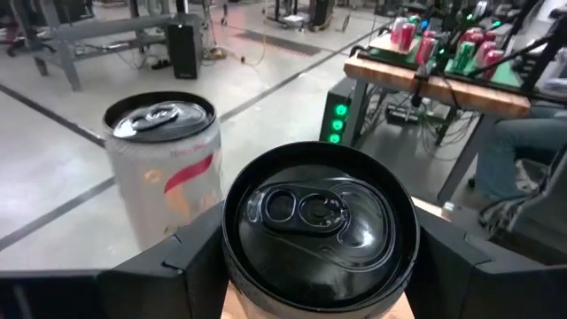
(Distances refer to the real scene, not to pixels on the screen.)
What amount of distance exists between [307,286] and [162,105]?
122 mm

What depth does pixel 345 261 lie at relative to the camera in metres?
0.078

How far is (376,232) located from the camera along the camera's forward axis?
0.083 meters

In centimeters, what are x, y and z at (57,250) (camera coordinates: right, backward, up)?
(-108.0, -134.4, -41.9)

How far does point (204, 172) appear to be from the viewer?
140 mm

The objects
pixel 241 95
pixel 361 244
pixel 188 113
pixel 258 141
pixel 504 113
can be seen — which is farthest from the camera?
pixel 241 95

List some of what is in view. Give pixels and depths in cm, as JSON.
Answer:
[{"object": "dark-topped can", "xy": [319, 226], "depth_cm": 8.1}]

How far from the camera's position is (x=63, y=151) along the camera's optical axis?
6.393 feet

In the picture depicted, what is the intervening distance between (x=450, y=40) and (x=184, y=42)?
2598 millimetres

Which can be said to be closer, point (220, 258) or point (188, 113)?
point (220, 258)

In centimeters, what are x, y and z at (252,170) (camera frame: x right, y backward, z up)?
(-1.1, -9.5, -0.3)

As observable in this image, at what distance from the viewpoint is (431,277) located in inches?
2.94

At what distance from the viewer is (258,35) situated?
4816 millimetres

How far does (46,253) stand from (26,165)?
82.2 cm

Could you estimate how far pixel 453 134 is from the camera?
238.1 cm

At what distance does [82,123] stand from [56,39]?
89.5 cm

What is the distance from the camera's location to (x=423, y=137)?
235.8cm
